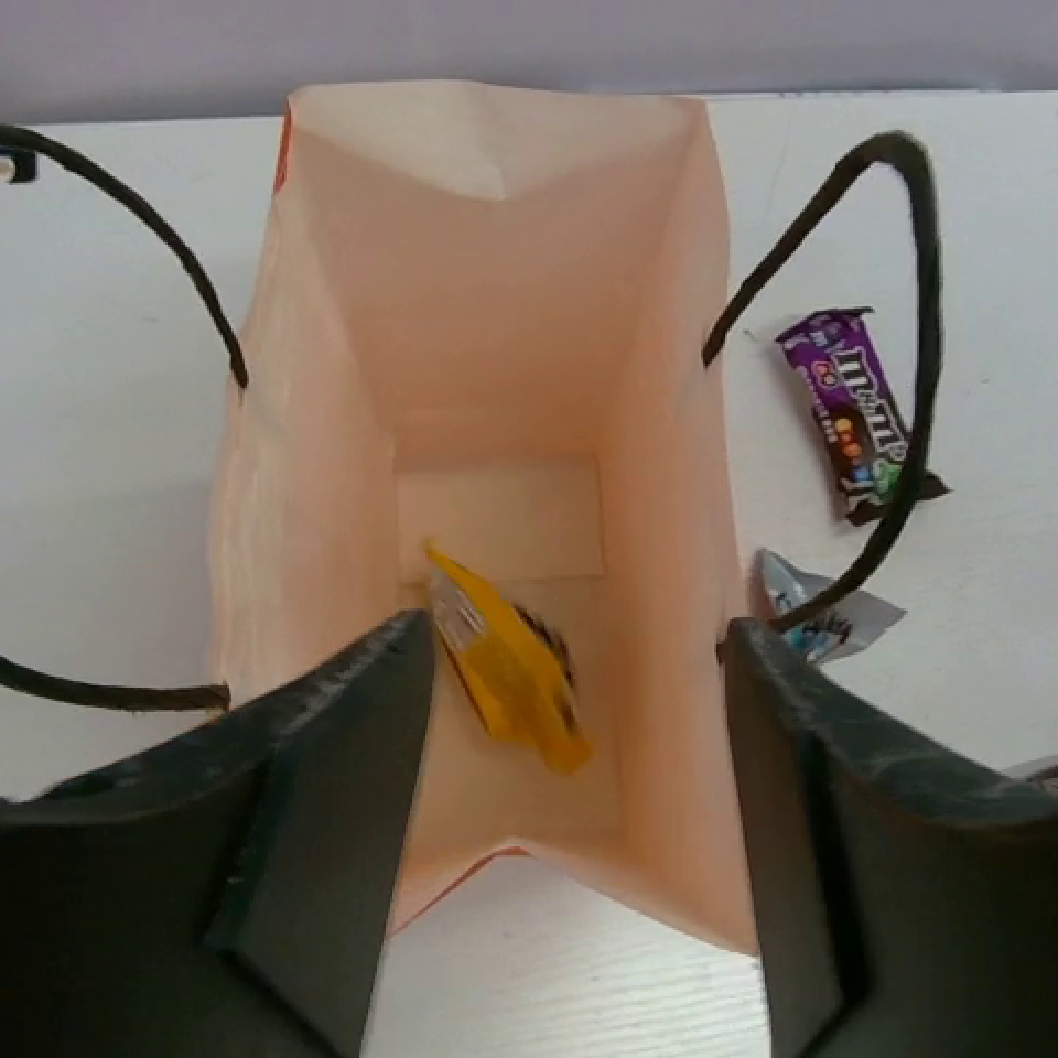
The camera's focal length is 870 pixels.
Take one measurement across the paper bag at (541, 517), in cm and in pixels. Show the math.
Actual size ≈ 12.1 cm
Endpoints: (212, 528), (730, 511)
Size in pixels = √((730 − 212)² + (528 − 511)²) = 518 px
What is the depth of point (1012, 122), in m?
0.59
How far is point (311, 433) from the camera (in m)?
0.27
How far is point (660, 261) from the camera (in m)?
0.28
